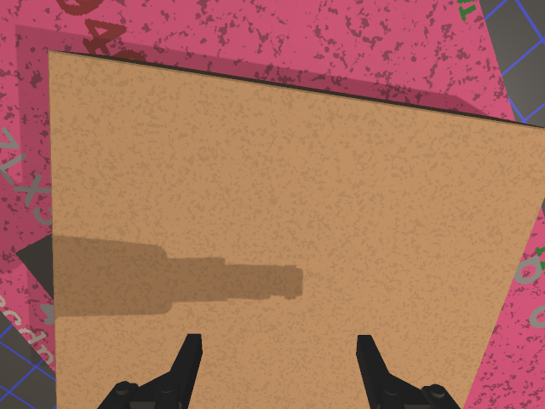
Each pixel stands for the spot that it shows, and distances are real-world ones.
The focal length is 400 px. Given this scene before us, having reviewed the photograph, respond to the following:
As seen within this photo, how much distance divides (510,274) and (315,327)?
105 millimetres

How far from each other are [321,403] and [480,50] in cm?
22.5

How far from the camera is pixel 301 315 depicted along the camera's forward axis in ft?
0.687

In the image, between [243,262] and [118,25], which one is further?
[118,25]

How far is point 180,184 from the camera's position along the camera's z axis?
184 millimetres

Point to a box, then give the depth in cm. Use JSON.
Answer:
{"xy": [275, 233], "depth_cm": 19.4}

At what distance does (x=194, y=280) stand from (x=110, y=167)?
0.223 feet

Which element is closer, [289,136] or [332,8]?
[289,136]

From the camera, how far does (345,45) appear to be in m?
0.231

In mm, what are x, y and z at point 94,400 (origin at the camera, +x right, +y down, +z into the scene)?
(-99, 109, 222)

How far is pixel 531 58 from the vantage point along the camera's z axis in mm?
237

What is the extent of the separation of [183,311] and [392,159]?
0.422ft

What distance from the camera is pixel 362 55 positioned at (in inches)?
9.16

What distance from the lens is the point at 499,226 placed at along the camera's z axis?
19.7 cm

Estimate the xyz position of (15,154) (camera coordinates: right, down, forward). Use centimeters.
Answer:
(-15.7, -3.1, 24.4)

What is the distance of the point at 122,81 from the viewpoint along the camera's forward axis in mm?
169

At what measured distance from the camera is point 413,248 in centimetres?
19.9
